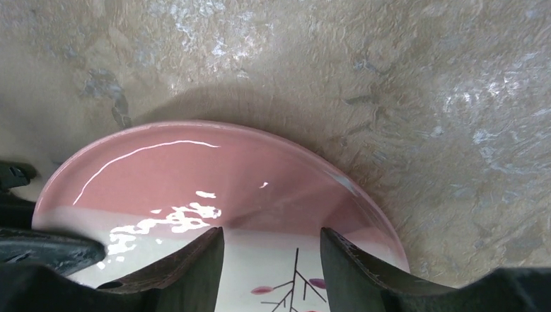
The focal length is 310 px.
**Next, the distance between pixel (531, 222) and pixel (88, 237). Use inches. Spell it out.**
Nine inches.

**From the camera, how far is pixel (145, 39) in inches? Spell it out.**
Six inches.

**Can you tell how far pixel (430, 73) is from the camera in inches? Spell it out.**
Four inches.

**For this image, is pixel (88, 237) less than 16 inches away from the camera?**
Yep.

